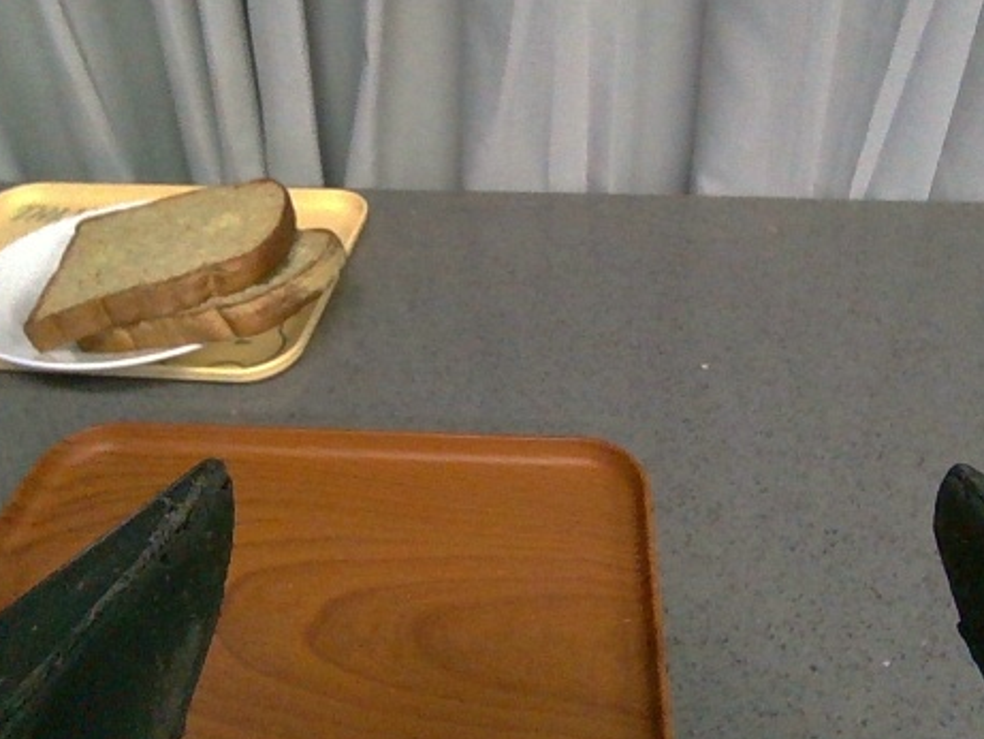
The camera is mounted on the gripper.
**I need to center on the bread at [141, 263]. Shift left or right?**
left

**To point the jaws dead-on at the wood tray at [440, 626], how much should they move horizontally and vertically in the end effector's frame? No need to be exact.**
left: 40 mm, down: 229 mm

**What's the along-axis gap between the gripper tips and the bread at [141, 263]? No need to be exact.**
~347 mm

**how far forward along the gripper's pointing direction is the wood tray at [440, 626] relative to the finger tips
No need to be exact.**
~163 mm

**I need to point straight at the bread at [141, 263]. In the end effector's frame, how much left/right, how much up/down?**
left: 220 mm, down: 154 mm

